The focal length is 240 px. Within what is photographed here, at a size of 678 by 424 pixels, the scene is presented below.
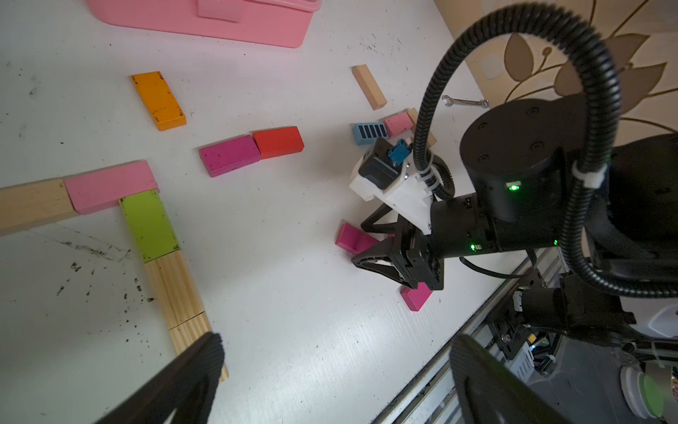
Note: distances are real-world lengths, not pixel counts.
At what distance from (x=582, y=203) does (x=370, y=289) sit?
230 mm

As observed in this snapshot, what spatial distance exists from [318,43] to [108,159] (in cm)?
33.2

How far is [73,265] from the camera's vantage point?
19.8 cm

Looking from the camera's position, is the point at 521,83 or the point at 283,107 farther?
the point at 521,83

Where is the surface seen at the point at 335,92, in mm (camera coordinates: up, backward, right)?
(178, -381, -4)

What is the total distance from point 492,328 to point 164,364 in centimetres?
43.8

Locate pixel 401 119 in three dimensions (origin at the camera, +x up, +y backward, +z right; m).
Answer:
(0.151, -0.416, 0.112)

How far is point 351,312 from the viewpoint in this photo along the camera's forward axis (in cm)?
29.0

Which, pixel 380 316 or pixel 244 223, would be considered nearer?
pixel 244 223

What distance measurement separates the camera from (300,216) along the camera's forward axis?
11.63 inches

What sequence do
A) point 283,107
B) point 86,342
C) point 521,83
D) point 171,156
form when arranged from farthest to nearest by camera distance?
point 521,83
point 283,107
point 171,156
point 86,342

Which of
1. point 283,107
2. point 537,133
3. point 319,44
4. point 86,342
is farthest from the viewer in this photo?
point 319,44

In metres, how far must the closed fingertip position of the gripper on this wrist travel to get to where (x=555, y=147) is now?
0.157

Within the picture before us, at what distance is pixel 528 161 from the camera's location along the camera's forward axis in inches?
5.55

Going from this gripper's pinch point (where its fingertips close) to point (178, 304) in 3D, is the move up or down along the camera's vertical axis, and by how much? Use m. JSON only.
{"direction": "down", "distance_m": 0.027}

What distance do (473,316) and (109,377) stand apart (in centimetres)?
44.7

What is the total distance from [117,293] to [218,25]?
0.989 feet

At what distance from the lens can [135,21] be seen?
10.38 inches

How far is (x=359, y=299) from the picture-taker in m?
0.299

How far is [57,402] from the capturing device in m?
0.174

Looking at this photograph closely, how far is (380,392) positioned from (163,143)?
0.358 metres

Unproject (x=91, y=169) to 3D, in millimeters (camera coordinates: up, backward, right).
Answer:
(36, -220, -230)

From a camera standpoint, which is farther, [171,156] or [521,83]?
[521,83]

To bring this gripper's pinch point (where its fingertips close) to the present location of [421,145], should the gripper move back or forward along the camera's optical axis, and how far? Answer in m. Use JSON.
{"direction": "forward", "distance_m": 0.057}

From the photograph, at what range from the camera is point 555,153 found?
13.7 centimetres

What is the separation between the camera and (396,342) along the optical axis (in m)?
0.306

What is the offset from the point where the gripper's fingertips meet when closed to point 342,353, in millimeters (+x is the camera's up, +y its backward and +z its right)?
(-103, -177, 5)
